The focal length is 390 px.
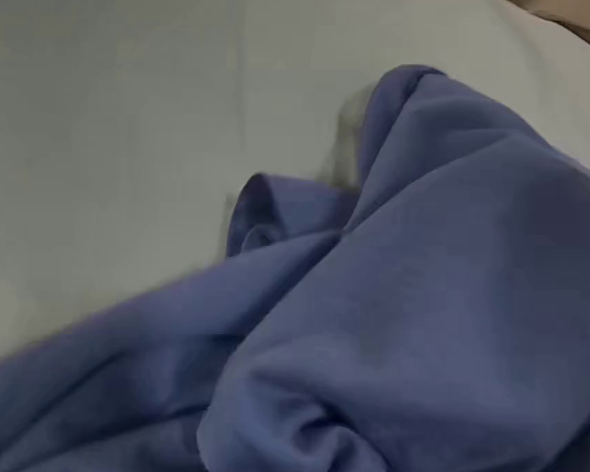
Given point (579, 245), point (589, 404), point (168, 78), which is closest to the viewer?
point (589, 404)

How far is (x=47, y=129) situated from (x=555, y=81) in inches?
15.25

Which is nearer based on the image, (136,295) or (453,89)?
(136,295)

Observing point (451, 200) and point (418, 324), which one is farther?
point (451, 200)

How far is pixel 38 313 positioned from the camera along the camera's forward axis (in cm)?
13.5

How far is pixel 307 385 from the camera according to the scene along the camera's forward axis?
0.093 metres

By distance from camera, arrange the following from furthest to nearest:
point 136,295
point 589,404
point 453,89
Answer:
point 453,89
point 136,295
point 589,404

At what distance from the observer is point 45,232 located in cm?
15.8

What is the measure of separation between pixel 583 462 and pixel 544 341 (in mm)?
45

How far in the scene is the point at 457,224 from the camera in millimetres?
119

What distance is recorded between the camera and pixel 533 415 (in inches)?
3.51

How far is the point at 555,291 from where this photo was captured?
0.351ft

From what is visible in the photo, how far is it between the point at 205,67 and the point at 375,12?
17.4cm

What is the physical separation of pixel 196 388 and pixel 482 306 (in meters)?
0.094

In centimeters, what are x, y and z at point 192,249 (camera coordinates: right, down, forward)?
(-4.0, 0.4, 15.4)

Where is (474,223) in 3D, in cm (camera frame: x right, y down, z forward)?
(5.7, -0.6, 11.9)

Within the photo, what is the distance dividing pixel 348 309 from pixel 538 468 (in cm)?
7.6

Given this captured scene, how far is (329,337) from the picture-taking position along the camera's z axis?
0.333 ft

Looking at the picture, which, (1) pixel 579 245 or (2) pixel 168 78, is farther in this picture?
(2) pixel 168 78

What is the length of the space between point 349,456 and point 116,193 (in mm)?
148

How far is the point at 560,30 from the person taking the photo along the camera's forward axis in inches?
16.45

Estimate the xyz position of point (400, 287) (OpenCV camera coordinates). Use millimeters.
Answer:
(30, 14, 109)

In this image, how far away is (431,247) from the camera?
11.5cm
